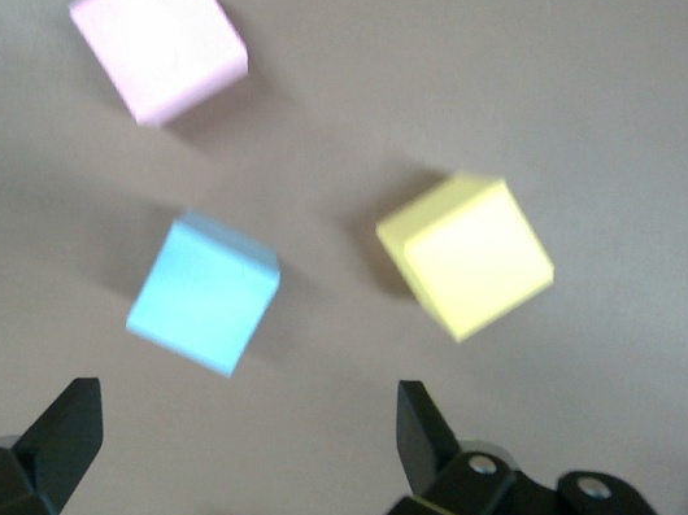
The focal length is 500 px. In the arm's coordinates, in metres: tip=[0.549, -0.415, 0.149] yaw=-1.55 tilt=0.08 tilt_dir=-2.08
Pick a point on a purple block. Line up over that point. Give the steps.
Purple block: at (160, 34)
Where the gripper would land: (248, 317)
Error right in the image ≈ -0.037 m
Error up in the image ≈ 0.141 m
Image right, in the arm's axes = (cos(yaw), sin(yaw)) = (cos(-1.55), sin(-1.55)) = (0.021, -1.000)
Image up, in the arm's axes = (-sin(yaw), cos(yaw)) = (1.000, 0.021)
Move = error right × image right + error up × image up = -0.037 × (0.021, -1.000) + 0.141 × (1.000, 0.021) = (0.140, 0.040) m
Target = tip + move = (0.549, -0.415) + (0.140, 0.040) = (0.689, -0.375) m
Length of the move = √(0.140² + 0.040²) = 0.146 m
Already lined up (within 0.02 m)? 0.146 ≥ 0.02, so no
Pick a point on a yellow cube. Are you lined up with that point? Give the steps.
Yellow cube: at (462, 244)
Where the gripper would land: (248, 317)
Error right in the image ≈ 0.112 m
Error up in the image ≈ 0.035 m
Image right, in the arm's axes = (cos(yaw), sin(yaw)) = (cos(-1.55), sin(-1.55)) = (0.021, -1.000)
Image up, in the arm's axes = (-sin(yaw), cos(yaw)) = (1.000, 0.021)
Move = error right × image right + error up × image up = 0.112 × (0.021, -1.000) + 0.035 × (1.000, 0.021) = (0.037, -0.111) m
Target = tip + move = (0.549, -0.415) + (0.037, -0.111) = (0.586, -0.526) m
Length of the move = √(0.037² + (-0.111)²) = 0.117 m
Lined up (within 0.02 m)? 0.117 ≥ 0.02, so no
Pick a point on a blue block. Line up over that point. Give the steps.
Blue block: at (212, 284)
Where the gripper would land: (248, 317)
Error right in the image ≈ -0.018 m
Error up in the image ≈ 0.018 m
Image right, in the arm's axes = (cos(yaw), sin(yaw)) = (cos(-1.55), sin(-1.55)) = (0.021, -1.000)
Image up, in the arm's axes = (-sin(yaw), cos(yaw)) = (1.000, 0.021)
Move = error right × image right + error up × image up = -0.018 × (0.021, -1.000) + 0.018 × (1.000, 0.021) = (0.018, 0.018) m
Target = tip + move = (0.549, -0.415) + (0.018, 0.018) = (0.567, -0.397) m
Length of the move = √(0.018² + 0.018²) = 0.025 m
Already lined up (within 0.02 m)? 0.025 ≥ 0.02, so no
